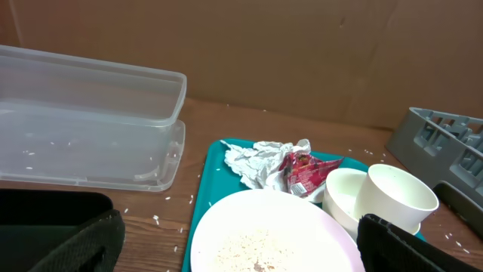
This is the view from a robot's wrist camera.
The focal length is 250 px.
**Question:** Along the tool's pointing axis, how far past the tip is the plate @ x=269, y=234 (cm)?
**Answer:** Something like 13.5 cm.

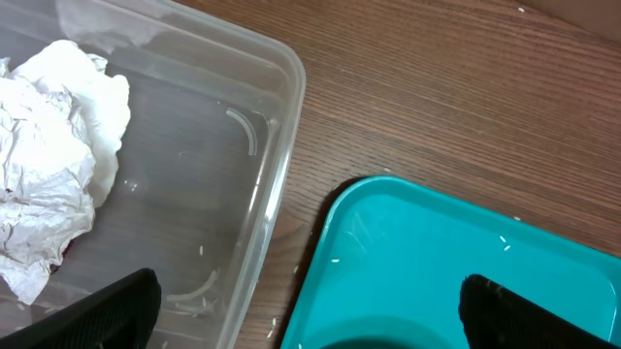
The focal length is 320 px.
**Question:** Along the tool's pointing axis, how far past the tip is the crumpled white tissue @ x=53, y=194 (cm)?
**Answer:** Something like 8.4 cm.

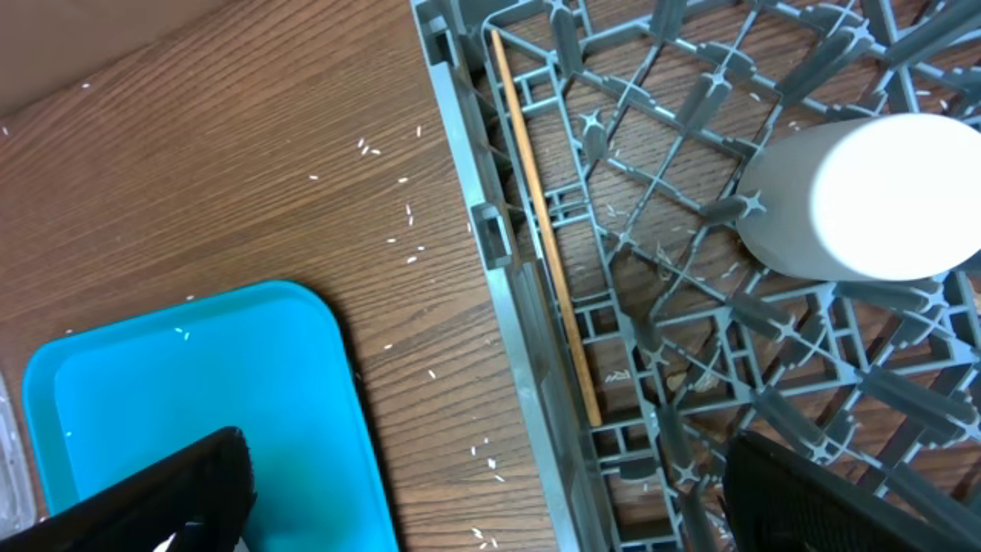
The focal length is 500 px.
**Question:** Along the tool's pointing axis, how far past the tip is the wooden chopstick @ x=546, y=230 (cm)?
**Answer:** Something like 20.5 cm.

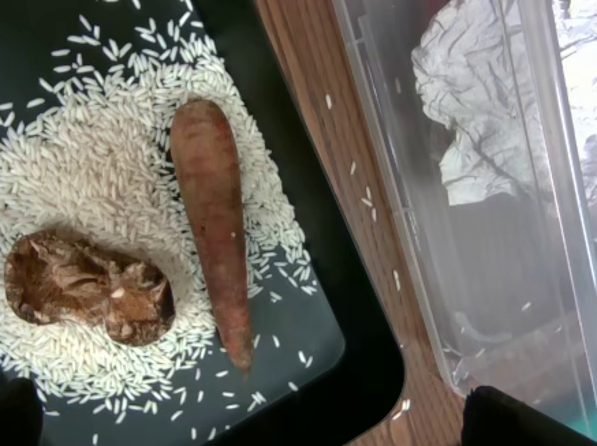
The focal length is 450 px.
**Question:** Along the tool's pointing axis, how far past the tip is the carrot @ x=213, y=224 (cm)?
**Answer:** Something like 9.7 cm.

